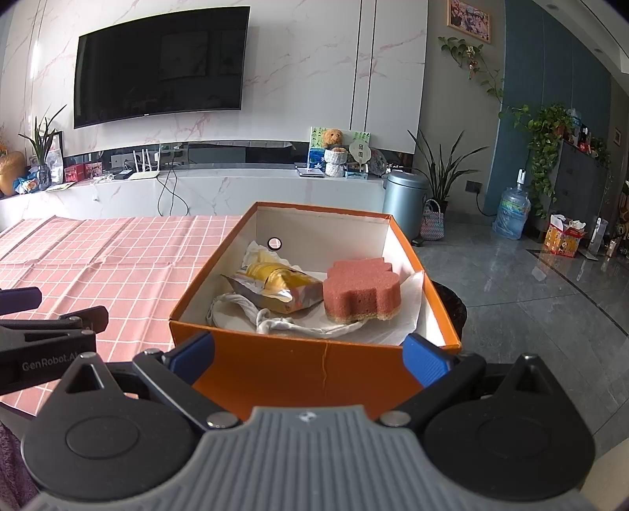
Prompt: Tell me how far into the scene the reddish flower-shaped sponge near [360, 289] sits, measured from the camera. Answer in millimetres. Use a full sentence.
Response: Seen from the camera, the reddish flower-shaped sponge near [360, 289] lies at a depth of 256 mm.

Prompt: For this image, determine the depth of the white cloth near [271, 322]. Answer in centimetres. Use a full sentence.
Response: The range from the camera to the white cloth near [271, 322] is 22.1 cm.

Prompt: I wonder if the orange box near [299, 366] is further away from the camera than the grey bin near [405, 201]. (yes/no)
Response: no

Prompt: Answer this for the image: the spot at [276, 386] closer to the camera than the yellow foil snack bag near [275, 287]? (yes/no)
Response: yes

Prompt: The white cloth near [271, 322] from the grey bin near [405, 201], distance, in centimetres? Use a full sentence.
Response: Measured point to point, the white cloth near [271, 322] and the grey bin near [405, 201] are 148.4 cm apart.

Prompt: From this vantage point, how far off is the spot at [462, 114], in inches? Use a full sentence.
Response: The distance between the lens and the spot at [462, 114] is 69.9 in.

